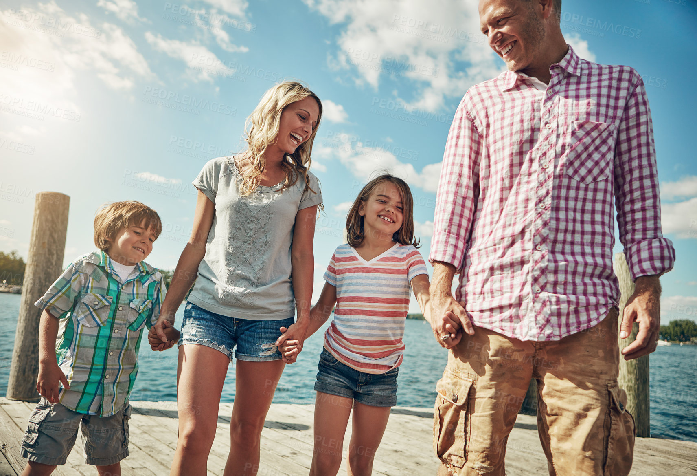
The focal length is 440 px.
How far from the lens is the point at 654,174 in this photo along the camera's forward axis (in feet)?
4.67

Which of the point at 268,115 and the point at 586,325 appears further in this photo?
the point at 268,115

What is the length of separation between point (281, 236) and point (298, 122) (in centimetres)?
58

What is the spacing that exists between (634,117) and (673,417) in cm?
2379

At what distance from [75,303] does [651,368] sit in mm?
60092

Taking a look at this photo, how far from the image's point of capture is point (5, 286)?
148 inches

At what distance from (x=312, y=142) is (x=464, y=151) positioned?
3.22 ft

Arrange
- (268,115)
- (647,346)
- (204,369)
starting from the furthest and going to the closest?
(268,115) > (204,369) > (647,346)

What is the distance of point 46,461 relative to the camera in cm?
194

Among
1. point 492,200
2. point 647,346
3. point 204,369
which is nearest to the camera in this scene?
point 647,346

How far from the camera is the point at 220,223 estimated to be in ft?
6.85

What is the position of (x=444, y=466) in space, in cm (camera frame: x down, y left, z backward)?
(78, -33, -151)

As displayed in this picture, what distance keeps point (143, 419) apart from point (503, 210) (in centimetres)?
378

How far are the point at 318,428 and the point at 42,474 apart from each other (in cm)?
124

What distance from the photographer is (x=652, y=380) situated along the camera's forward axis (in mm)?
37844

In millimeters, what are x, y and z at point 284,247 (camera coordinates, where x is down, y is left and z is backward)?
(44, 308, -2113)

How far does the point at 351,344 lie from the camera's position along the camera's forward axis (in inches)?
82.9

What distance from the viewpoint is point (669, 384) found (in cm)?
3441

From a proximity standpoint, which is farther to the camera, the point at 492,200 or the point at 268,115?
the point at 268,115

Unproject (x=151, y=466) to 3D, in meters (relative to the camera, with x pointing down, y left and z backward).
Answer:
(1.46, 1.26, -2.81)

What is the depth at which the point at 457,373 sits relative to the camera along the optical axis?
4.87 ft

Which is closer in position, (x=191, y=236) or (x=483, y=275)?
(x=483, y=275)

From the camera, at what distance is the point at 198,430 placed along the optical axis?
5.77ft
